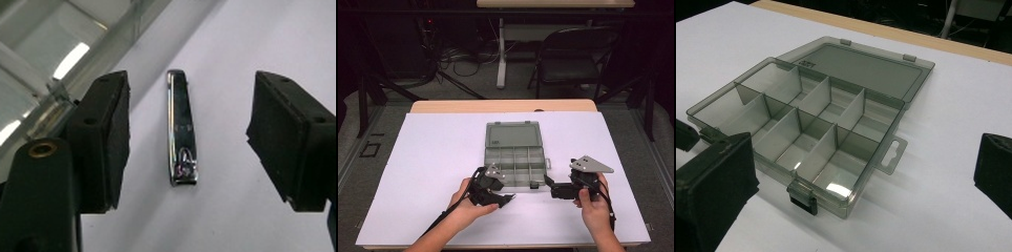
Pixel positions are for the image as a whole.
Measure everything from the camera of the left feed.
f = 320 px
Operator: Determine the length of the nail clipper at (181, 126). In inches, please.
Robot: Approximately 2.2 in.
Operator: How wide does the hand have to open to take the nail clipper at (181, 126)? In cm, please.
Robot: Approximately 1.1 cm.
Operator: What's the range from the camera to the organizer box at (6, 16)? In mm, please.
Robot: Approximately 162 mm.
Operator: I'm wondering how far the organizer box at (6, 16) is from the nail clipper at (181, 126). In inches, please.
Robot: Approximately 4.2 in.
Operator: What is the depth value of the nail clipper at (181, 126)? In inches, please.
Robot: Approximately 5.8 in.
